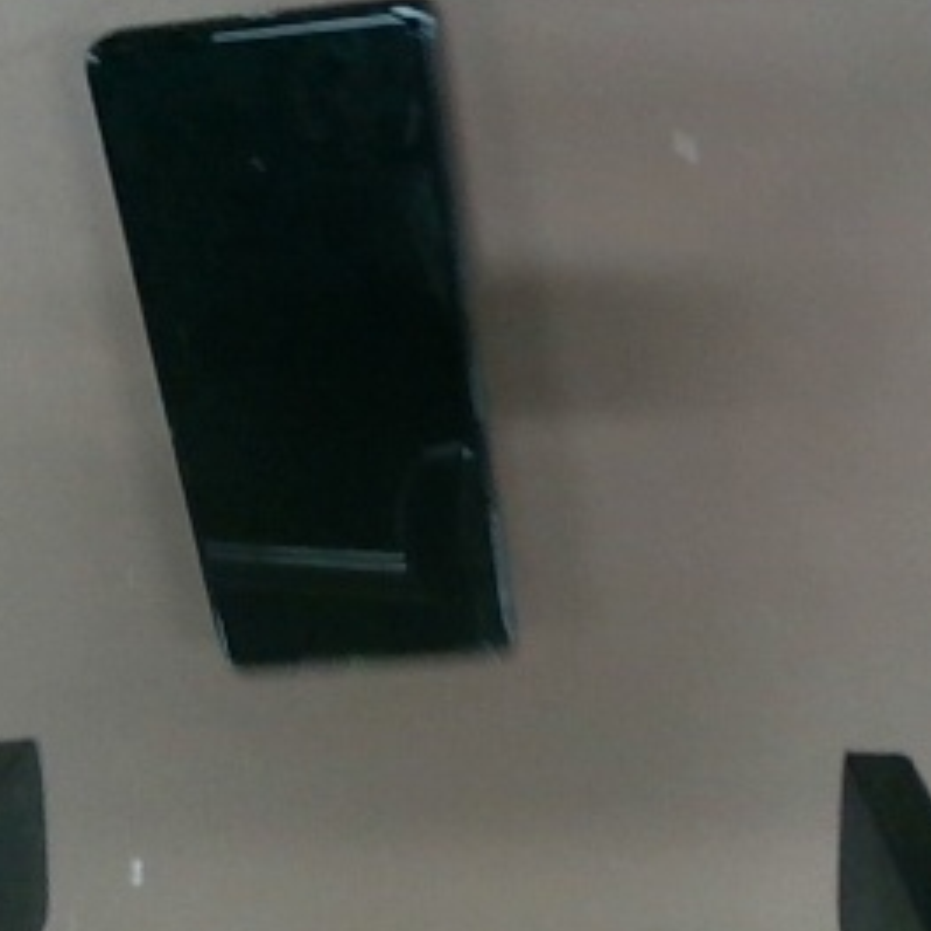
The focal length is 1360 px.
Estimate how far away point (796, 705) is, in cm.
34.9
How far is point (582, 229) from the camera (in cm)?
30.2
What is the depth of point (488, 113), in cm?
29.1
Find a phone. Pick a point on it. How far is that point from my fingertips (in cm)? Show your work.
Where the fingertips would meet: at (455, 782), depth ≈ 16.4 cm
Phone: at (274, 145), depth ≈ 28.0 cm
Forward = object depth - fingertip depth = 28.0 - 16.4 = 11.6 cm
Right of the fingertips ≈ -4.5 cm
Down from the fingertips ≈ -8.9 cm
Distance = √(forward² + right² + down²) = √(11.6² + (-4.5)² + (-8.9)²) = 15.3 cm
